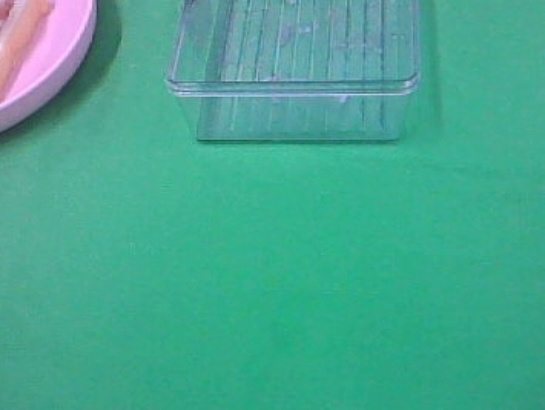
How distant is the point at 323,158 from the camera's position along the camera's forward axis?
421 millimetres

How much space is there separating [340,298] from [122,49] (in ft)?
0.74

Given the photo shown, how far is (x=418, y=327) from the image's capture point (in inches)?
14.02

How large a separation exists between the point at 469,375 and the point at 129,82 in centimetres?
26.4

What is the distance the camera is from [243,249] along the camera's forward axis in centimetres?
39.1

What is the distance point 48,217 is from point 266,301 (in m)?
0.13

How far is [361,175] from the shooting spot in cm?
41.2

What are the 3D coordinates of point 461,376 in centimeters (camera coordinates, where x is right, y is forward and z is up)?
(8.4, 34.0, -7.6)

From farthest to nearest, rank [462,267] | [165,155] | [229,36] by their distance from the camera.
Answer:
1. [229,36]
2. [165,155]
3. [462,267]

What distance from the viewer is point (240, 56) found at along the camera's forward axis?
0.47m

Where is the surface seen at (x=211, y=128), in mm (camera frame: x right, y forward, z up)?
(-34, 428, 43)

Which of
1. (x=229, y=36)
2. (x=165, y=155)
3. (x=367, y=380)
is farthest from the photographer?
(x=229, y=36)

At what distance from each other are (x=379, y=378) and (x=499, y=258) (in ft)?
0.28

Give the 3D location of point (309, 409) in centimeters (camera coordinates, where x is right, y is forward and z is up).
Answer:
(1.6, 33.7, -9.1)

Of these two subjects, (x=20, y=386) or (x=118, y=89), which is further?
(x=118, y=89)

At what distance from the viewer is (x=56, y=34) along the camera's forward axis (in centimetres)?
49.5

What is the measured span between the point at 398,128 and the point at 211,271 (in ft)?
0.42

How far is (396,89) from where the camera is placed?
385mm

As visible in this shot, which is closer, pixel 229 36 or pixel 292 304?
pixel 292 304

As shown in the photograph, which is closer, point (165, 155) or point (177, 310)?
point (177, 310)

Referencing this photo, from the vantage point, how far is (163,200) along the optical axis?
0.41 metres

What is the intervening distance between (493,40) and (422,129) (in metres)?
0.08

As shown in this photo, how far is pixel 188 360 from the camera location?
357 mm
